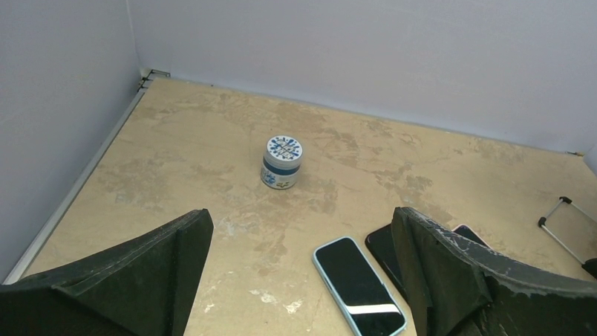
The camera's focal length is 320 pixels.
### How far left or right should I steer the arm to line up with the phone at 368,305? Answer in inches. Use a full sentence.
I need to move sideways to line up with the phone at 368,305, and the move is 2.9 inches right.

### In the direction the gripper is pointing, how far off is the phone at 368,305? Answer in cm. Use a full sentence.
Along the gripper's pointing direction, the phone at 368,305 lies ahead of the fingertips by 6.3 centimetres.

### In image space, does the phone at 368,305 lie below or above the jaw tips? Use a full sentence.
In the picture, the phone at 368,305 is below the jaw tips.

